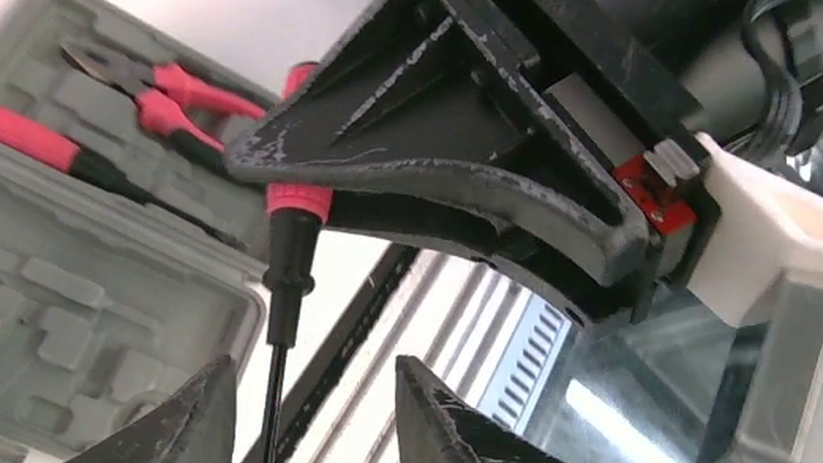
From the wrist camera, does the bedded pliers seen at column 163, row 89 show up left or right of the gripper? To grasp the bedded pliers seen at column 163, row 89, the jaws have to slide left.
Is the case seen at column 37, row 305 right of the gripper or left of it? Relative to the end effector, the case seen at column 37, row 305 falls on the left.
Going 20 centimeters along the direction the fingers point: short of the case seen at column 37, row 305 still? no
how far forward must the claw go to be level with the screwdriver seen at column 299, row 207
No need to be exact. The screwdriver seen at column 299, row 207 lies ahead of the gripper tips, along the gripper axis, by 6 centimeters.
what's the forward distance to the bedded pliers seen at column 163, row 89 from the fingertips along the approach axis
No need to be exact. The forward distance from the fingertips along the gripper's axis to the bedded pliers seen at column 163, row 89 is 25 centimeters.
